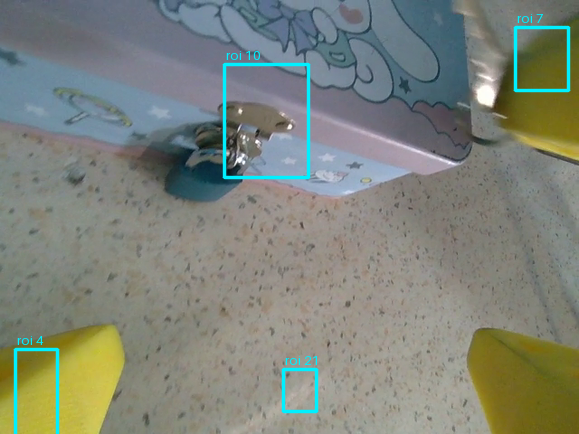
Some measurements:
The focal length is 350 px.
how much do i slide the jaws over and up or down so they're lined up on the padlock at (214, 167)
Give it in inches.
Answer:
1.1 in to the left and 1.2 in up should do it.
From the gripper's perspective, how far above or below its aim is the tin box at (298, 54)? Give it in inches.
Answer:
It's 2.7 in up.
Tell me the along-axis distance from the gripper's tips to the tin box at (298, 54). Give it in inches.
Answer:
1.6 in more.
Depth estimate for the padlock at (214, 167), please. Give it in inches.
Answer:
I'd estimate 5.0 in.
